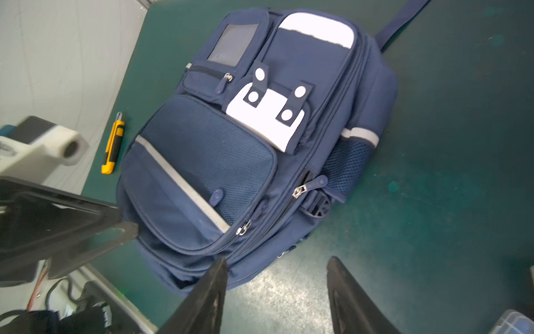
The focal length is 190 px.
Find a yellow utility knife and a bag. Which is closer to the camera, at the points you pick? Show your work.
Yellow utility knife: at (113, 144), depth ≈ 49.6 cm
Bag: at (259, 150), depth ≈ 22.4 cm
Comparison: 22.4 < 49.6
Closer: bag
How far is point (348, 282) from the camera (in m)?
0.073
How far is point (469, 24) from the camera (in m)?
0.259
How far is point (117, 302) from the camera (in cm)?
38.6
